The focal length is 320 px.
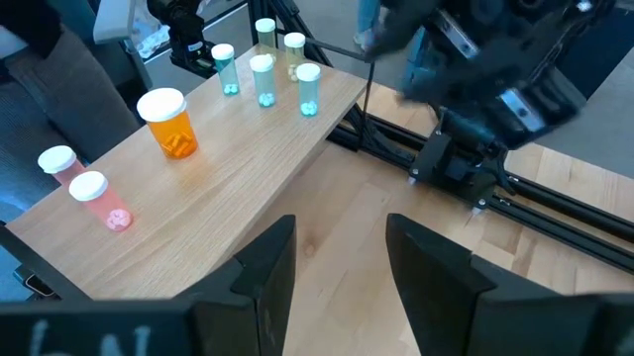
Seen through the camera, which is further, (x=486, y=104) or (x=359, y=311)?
(x=359, y=311)

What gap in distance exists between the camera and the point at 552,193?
0.489m

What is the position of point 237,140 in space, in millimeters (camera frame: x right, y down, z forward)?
(-92, -41, 375)

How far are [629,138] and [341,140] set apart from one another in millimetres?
2053

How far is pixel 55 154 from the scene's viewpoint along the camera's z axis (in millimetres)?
274

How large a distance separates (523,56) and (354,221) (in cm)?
31.3

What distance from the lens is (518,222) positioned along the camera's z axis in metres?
0.479

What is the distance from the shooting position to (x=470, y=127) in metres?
0.433

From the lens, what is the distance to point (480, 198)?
0.479m

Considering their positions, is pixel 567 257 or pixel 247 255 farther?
pixel 567 257

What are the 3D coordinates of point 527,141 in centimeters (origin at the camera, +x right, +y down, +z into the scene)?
(16.4, -2.6, 24.7)

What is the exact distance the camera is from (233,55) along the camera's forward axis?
1.303 ft

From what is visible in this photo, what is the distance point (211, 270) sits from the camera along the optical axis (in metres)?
0.279

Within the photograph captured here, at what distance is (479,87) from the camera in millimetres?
238

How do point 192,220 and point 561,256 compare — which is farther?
point 561,256

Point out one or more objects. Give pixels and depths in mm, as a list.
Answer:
- white cap (160, 103): 318 mm

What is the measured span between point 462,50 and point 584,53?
210.0 cm

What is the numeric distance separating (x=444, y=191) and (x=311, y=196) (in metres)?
0.206
